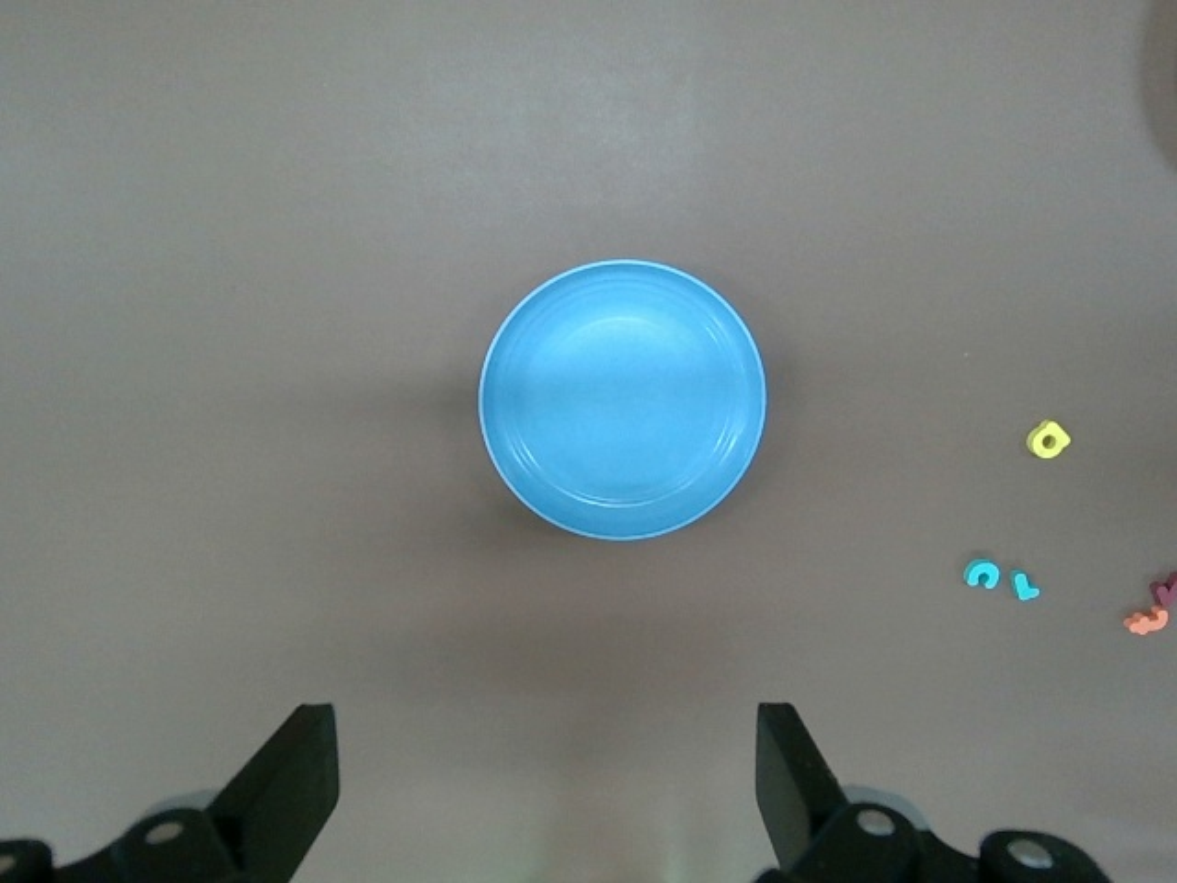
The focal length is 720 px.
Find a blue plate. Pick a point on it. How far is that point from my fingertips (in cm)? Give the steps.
Where the fingertips would meet: pixel (549, 719), depth ~ 16.4 cm
Blue plate: pixel (622, 387), depth ~ 50.9 cm
Forward = object depth - fingertip depth = 50.9 - 16.4 = 34.5 cm
Right of the fingertips ~ 3.1 cm
Down from the fingertips ~ -10.7 cm
Total distance = sqrt(forward**2 + right**2 + down**2) = sqrt(34.5**2 + 3.1**2 + (-10.7)**2) = 36.3 cm
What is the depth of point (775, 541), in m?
0.55
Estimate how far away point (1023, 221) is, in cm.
48.9
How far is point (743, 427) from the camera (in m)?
0.51
